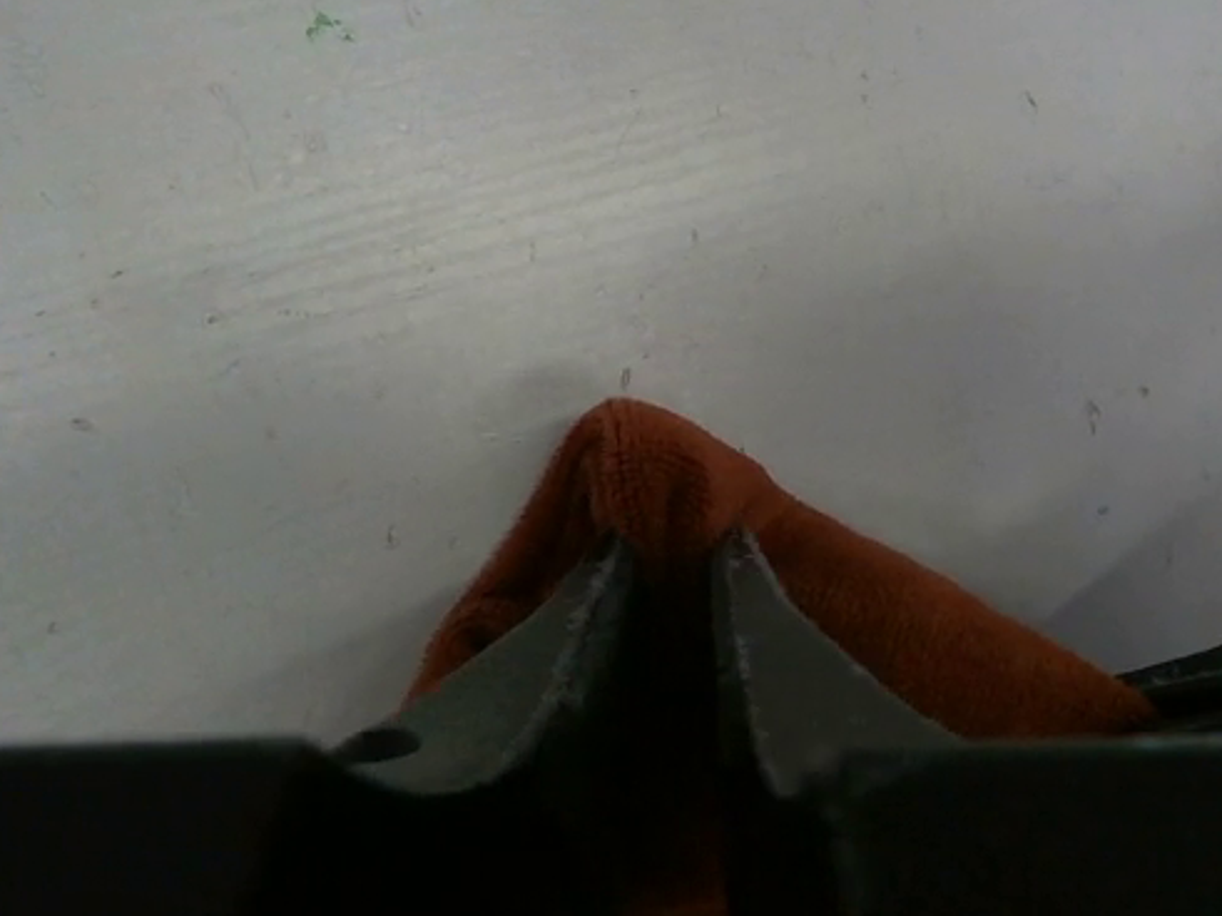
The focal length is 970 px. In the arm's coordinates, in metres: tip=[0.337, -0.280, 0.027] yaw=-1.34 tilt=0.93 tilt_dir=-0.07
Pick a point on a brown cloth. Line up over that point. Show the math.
Brown cloth: at (638, 474)
Where the gripper would land: (681, 541)
Error right in the image: about -0.010 m
Error up in the image: about 0.011 m
Image right, in the arm's axes = (cos(yaw), sin(yaw)) = (cos(-1.34), sin(-1.34)) = (0.229, -0.973)
Image up, in the arm's axes = (-sin(yaw), cos(yaw)) = (0.973, 0.229)
Move = error right * image right + error up * image up = -0.010 * (0.229, -0.973) + 0.011 * (0.973, 0.229) = (0.008, 0.012) m
Target = tip + move = (0.337, -0.280) + (0.008, 0.012) = (0.345, -0.268) m
Length of the move = sqrt(0.008^2 + 0.012^2) = 0.014 m
Lined up before the move (within 0.02 m)? 0.014 < 0.02, so yes
